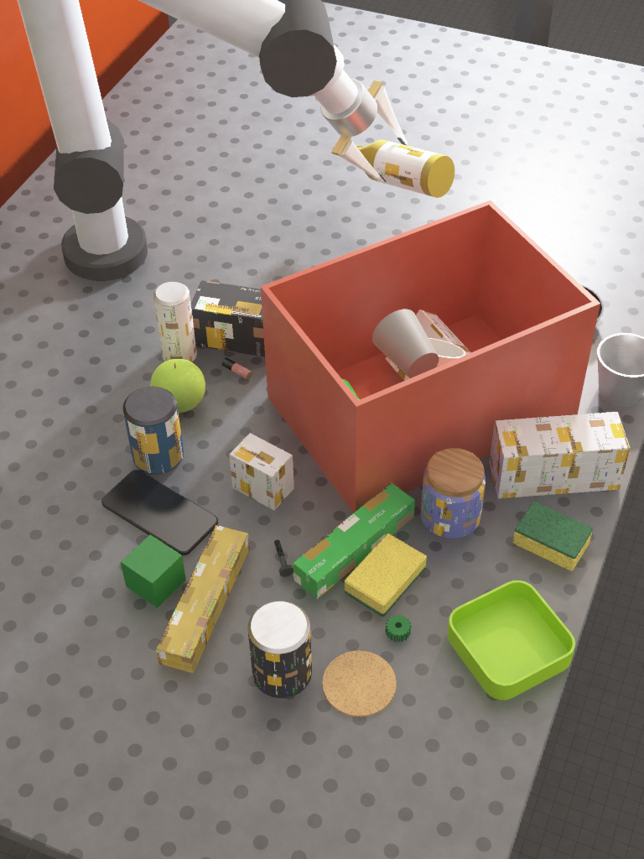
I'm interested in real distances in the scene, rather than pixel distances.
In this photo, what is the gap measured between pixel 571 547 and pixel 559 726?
3.069ft

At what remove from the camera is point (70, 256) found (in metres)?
2.028

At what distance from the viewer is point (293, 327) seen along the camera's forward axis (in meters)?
1.639

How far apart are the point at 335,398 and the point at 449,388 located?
15.0 centimetres

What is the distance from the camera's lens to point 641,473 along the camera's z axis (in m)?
2.871

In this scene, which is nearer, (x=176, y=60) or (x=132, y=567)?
(x=132, y=567)

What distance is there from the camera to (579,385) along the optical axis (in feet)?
5.821

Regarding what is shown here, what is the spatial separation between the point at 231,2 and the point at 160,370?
1.710 feet

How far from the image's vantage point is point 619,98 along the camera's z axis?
2374mm

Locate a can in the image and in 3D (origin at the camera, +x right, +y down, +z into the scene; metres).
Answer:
[153, 429], at (-0.229, 0.001, 1.686)

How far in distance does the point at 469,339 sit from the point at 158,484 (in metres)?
0.544

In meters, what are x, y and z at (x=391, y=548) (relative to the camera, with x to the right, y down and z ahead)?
(0.091, 0.156, 1.631)

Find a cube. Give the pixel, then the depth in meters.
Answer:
[153, 570], 1.578 meters

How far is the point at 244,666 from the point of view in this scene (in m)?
1.546

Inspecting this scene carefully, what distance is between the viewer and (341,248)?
2.086m

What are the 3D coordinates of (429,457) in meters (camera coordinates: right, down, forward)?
(0.148, 0.039, 1.701)

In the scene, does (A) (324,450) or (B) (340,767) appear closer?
(B) (340,767)

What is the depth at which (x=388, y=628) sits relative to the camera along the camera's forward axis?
1.563m

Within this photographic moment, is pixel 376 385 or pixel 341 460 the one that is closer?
pixel 341 460
